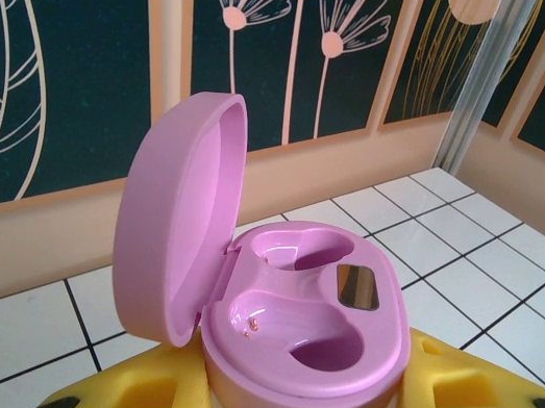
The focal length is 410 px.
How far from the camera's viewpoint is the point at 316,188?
0.668 metres

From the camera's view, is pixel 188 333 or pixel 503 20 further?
pixel 503 20

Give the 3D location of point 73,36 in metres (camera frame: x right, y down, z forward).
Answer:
(-0.166, -0.140, 0.350)

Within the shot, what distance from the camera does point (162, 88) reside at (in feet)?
1.382

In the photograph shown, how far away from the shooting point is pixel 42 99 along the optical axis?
1.192ft

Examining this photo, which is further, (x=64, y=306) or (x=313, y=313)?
(x=64, y=306)

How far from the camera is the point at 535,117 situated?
2.323 ft

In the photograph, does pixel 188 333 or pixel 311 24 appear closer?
pixel 188 333

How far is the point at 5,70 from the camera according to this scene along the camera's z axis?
33.6cm

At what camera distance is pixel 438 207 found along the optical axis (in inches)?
27.81

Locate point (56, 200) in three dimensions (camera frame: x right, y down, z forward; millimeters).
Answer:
(-217, -4, 423)

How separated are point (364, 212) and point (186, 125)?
0.613 metres

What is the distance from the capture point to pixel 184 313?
0.263 ft

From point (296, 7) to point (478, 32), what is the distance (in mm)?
411

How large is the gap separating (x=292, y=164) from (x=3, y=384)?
413 millimetres

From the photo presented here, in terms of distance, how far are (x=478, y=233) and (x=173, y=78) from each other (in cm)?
52.9

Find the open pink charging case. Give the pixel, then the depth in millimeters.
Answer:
(304,368), 66 millimeters

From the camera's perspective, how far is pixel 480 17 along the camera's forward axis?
2.193 ft
